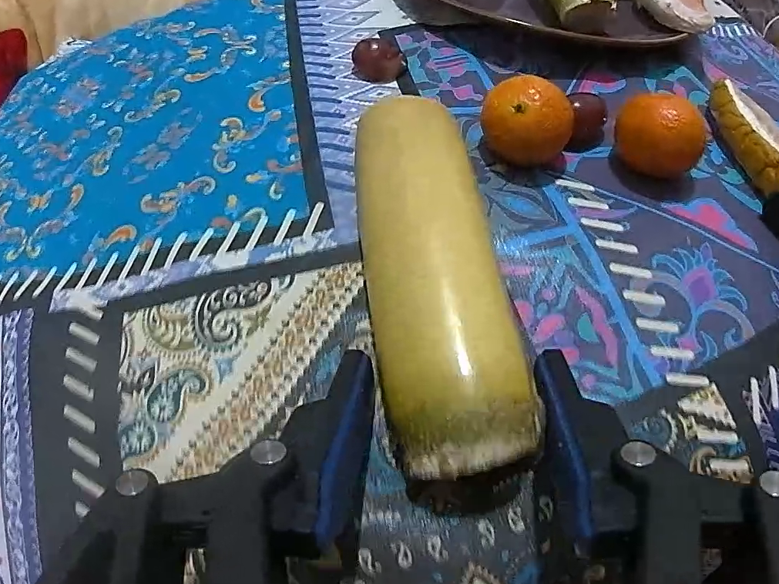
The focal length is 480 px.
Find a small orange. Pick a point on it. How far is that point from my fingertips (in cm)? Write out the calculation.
Where the fingertips would meet: at (454, 366), depth ≈ 13.1 cm
Small orange: at (524, 113), depth ≈ 15.7 cm
Ahead = object depth - fingertip depth = 15.7 - 13.1 = 2.6 cm
Right of the fingertips ≈ 2.4 cm
Down from the fingertips ≈ -7.9 cm
Straight-line distance = √(ahead² + right² + down²) = √(2.6² + 2.4² + (-7.9)²) = 8.7 cm
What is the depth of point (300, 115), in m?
0.18
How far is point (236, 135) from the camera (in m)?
0.17
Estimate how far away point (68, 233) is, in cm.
14.1
